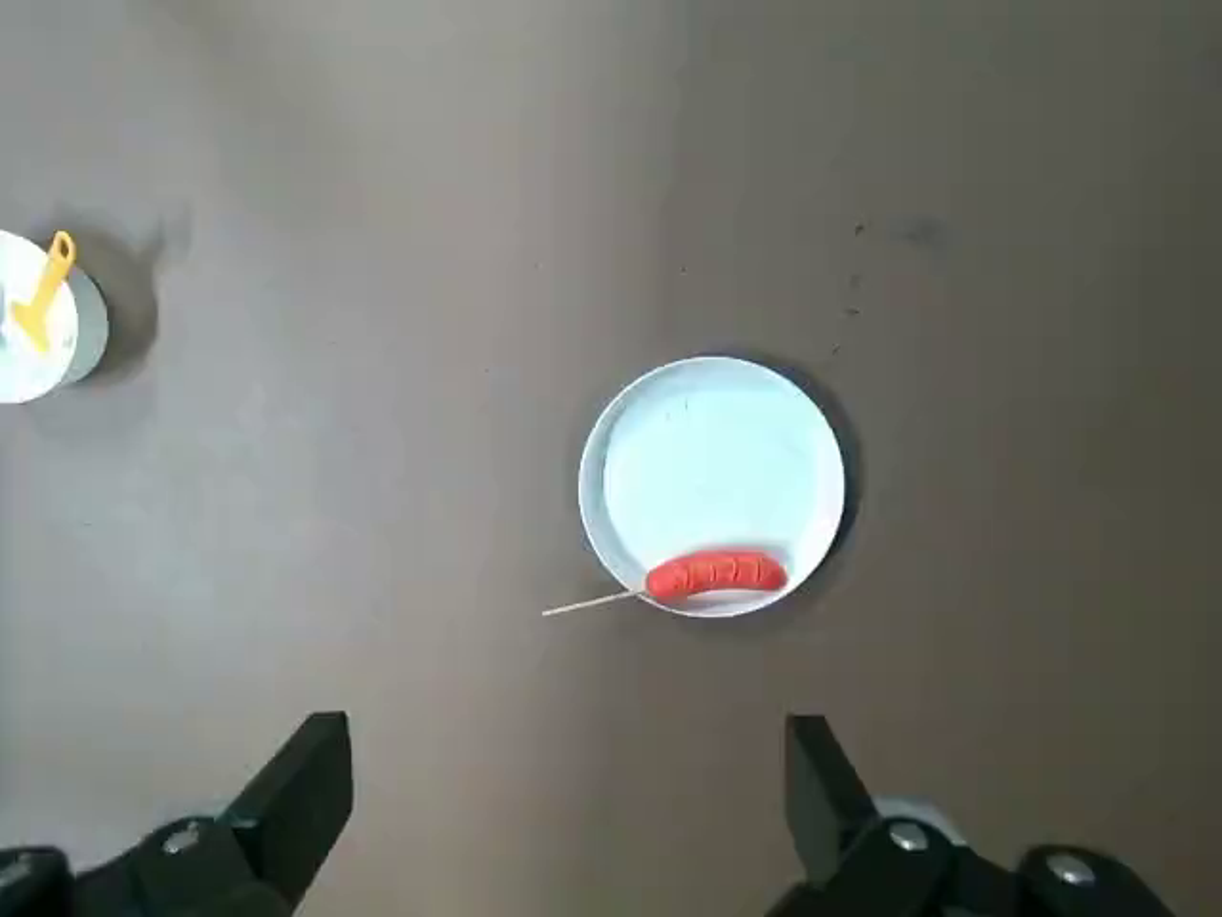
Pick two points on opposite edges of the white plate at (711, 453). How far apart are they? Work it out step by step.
Real size ≈ 18.4 cm
Opposite edges: (579, 487), (844, 487)
Size in pixels = 844 - 579 = 265 px
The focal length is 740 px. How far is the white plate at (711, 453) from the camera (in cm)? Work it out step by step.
Depth = focal length · real size / size in pixels = 740 · 18.4 / 265 = 51.4 cm
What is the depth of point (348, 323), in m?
0.54
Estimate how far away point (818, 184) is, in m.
0.50
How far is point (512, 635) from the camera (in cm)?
55.9
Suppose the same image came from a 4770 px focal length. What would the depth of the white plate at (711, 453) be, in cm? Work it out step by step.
Depth = focal length · real size / size in pixels = 4770 · 18.4 / 265 = 331.2 cm
